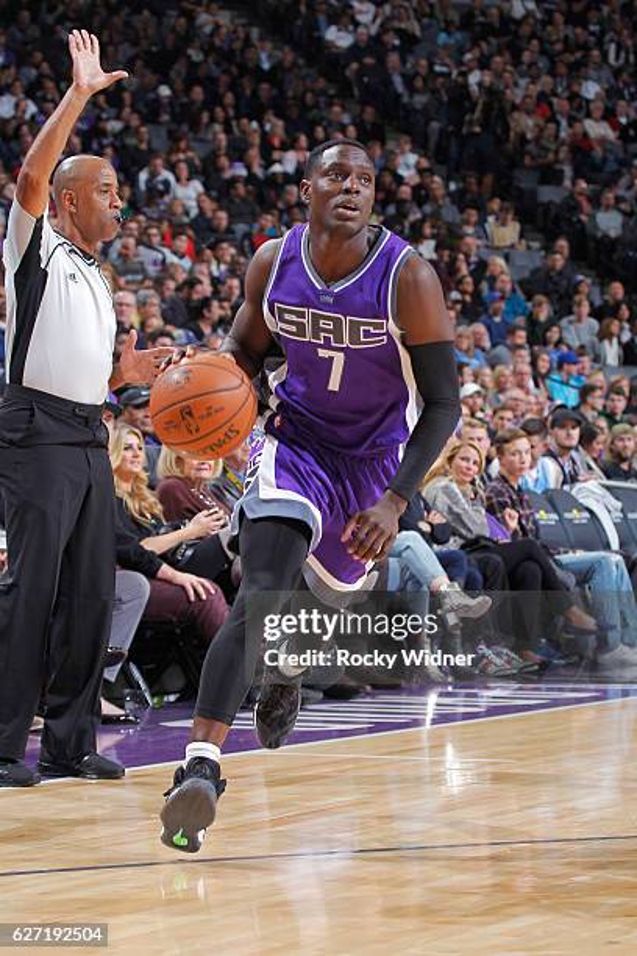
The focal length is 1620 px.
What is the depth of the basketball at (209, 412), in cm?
441.0
